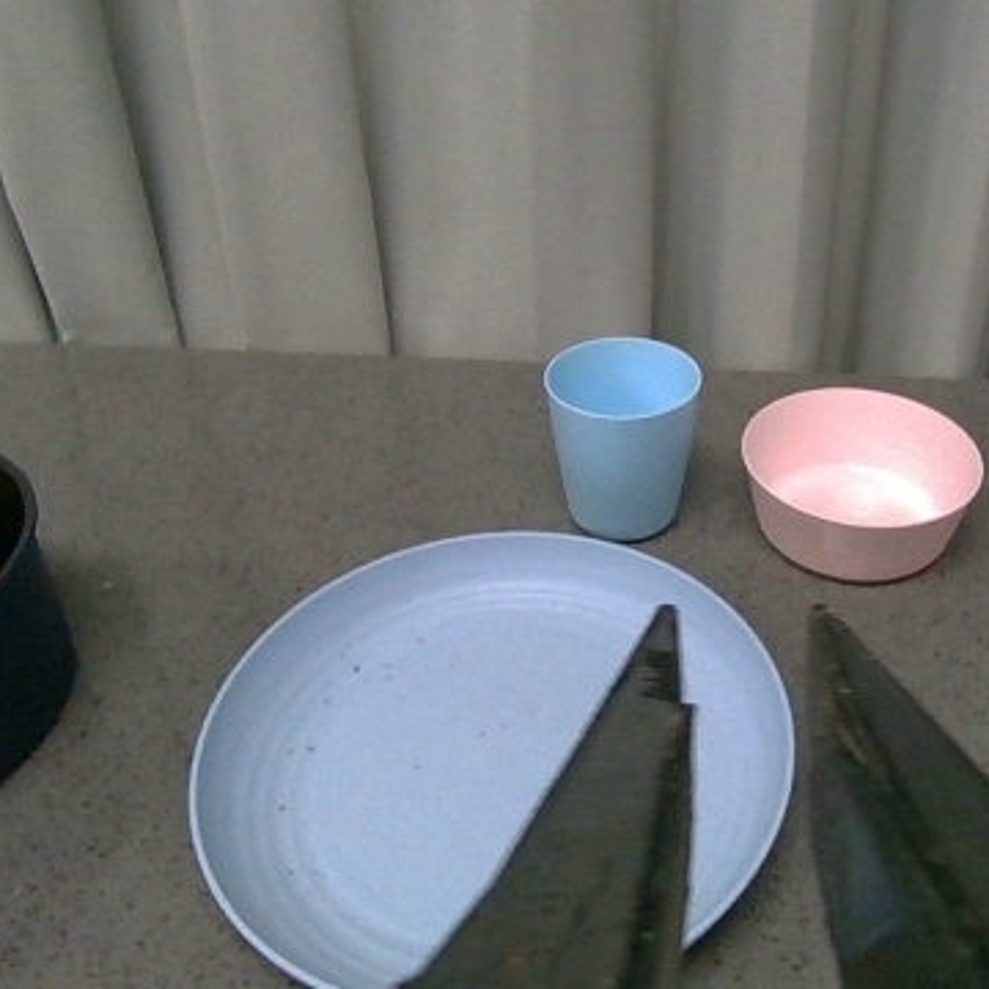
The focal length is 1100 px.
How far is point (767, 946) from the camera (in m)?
0.369
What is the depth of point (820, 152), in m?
0.651
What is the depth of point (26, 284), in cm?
73.1
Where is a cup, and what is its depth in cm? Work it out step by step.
Location: (622, 394)
Opposite edges: (556, 439), (690, 439)
Apparent size = 690 - 556 = 134 px
Physical size ≈ 6.5 cm
Depth = focal length * physical size / apparent size = 1100 * 6.5 / 134 = 53.4 cm
